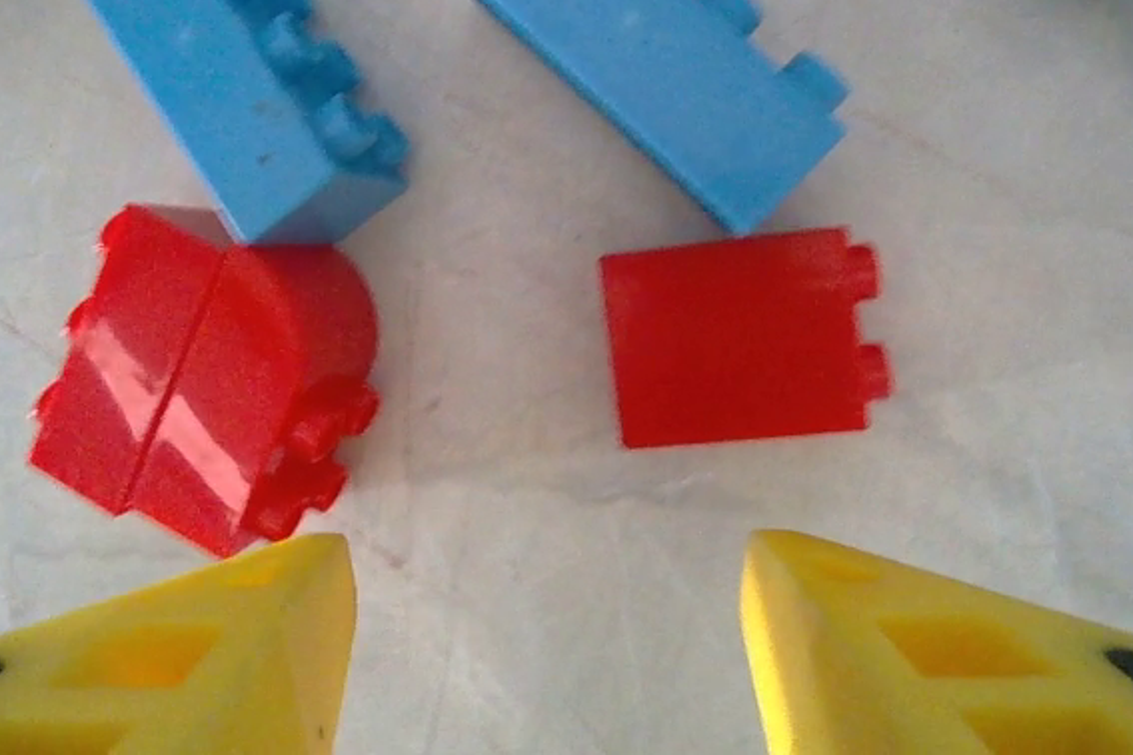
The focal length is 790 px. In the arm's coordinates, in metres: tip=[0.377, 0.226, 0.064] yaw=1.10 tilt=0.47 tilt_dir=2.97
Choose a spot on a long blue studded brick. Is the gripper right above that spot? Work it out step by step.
Long blue studded brick: at (224, 46)
Where the gripper would land: (586, 468)
Offset right in the picture ≈ -0.051 m
Offset up in the picture ≈ 0.071 m
Picture right, in the arm's axes = (cos(yaw), sin(yaw)) = (cos(1.10), sin(1.10)) = (0.454, 0.891)
Picture up, in the arm's axes = (-sin(yaw), cos(yaw)) = (-0.891, 0.454)
Move = offset right * picture right + offset up * picture up = -0.051 * (0.454, 0.891) + 0.071 * (-0.891, 0.454) = (-0.086, -0.013) m
Target = tip + move = (0.377, 0.226) + (-0.086, -0.013) = (0.291, 0.213) m
Length of the move = sqrt((-0.086)^2 + (-0.013)^2) = 0.087 m
Lined up (within 0.02 m)? 0.087 >= 0.02, so no
